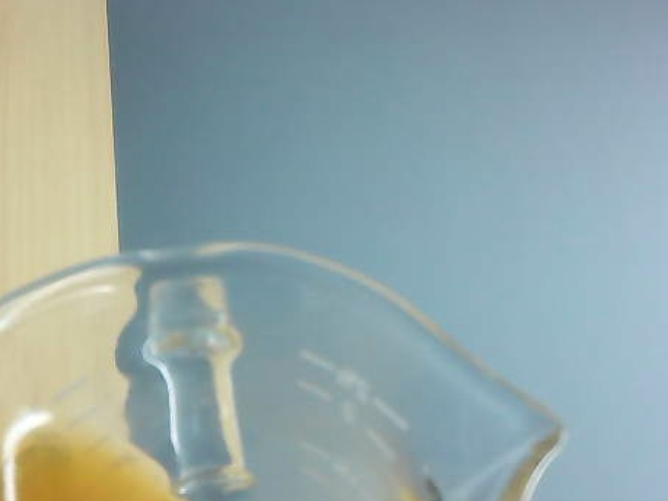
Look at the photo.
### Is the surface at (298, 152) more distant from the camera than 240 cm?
nope

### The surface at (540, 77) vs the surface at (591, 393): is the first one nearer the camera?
nope

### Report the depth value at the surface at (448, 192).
159 cm

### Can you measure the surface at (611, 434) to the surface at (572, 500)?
15 cm

